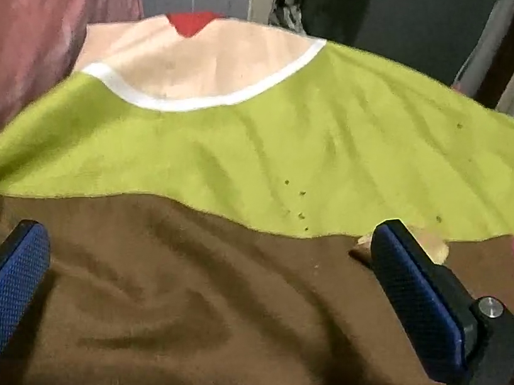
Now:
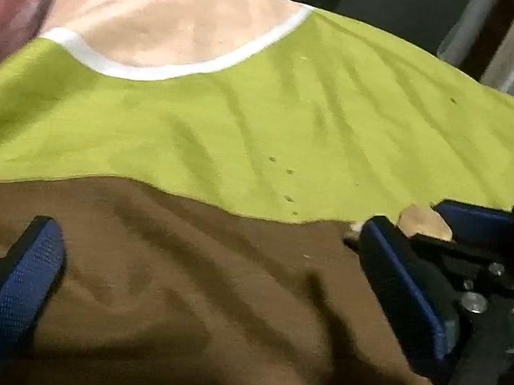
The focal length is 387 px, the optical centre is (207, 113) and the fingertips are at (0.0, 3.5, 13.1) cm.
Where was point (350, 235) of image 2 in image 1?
[356, 248]
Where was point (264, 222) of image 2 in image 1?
[279, 237]
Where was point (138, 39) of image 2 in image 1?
[166, 75]
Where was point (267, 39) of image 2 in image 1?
[283, 73]
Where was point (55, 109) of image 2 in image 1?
[93, 135]
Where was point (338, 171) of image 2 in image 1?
[346, 191]
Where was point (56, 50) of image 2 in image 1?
[94, 83]
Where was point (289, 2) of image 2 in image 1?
[304, 37]
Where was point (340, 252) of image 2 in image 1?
[348, 264]
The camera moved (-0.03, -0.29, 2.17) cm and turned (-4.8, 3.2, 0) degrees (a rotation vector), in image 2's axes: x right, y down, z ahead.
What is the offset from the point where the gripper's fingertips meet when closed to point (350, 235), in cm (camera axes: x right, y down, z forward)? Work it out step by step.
Same point in image 1: (356, 248)
Lens distortion: too large to triangulate
Depth ≈ 15.3 cm
Right of the camera ≈ 6.2 cm
Down from the camera ≈ 5.2 cm
From the fingertips = (right, down, depth) - fingertips = (6.2, 5.2, 15.3) - (0.0, 3.5, 13.1) = (6.2, 1.7, 2.2) cm
Between the fingers? no
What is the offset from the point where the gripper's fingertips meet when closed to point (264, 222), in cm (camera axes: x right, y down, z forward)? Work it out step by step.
Same point in image 1: (279, 237)
Lens distortion: too large to triangulate
Depth ≈ 15.4 cm
Right of the camera ≈ 2.4 cm
Down from the camera ≈ 4.5 cm
From the fingertips = (right, down, depth) - fingertips = (2.4, 4.5, 15.4) - (0.0, 3.5, 13.1) = (2.4, 1.0, 2.3) cm
Between the fingers? no
